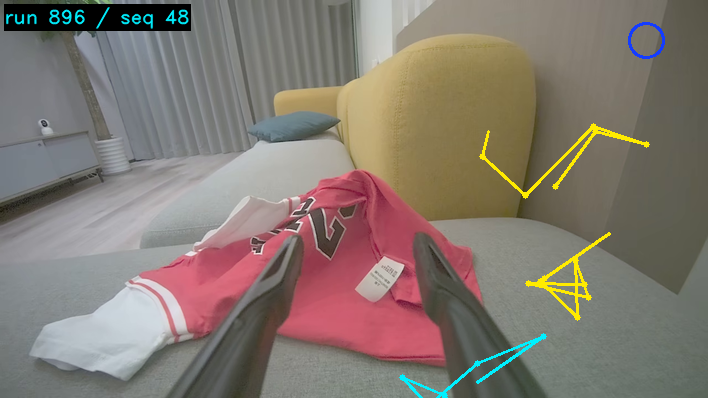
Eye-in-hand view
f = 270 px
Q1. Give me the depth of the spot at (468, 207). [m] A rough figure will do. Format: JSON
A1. {"value_m": 0.59}

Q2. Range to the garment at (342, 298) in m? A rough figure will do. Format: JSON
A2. {"value_m": 0.26}

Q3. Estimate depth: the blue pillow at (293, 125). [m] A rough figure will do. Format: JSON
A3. {"value_m": 1.67}

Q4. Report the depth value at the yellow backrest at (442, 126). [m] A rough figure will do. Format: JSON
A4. {"value_m": 0.51}

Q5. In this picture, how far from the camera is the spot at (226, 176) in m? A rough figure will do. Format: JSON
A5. {"value_m": 0.87}

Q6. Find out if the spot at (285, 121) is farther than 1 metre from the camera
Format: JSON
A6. {"value": true}

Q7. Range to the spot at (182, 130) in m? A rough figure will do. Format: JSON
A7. {"value_m": 3.51}

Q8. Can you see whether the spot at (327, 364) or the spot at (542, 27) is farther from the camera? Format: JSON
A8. {"value": "spot at (542, 27)"}

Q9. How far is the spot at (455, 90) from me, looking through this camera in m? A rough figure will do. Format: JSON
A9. {"value_m": 0.49}

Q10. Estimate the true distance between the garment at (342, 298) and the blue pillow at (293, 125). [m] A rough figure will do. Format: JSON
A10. {"value_m": 1.59}

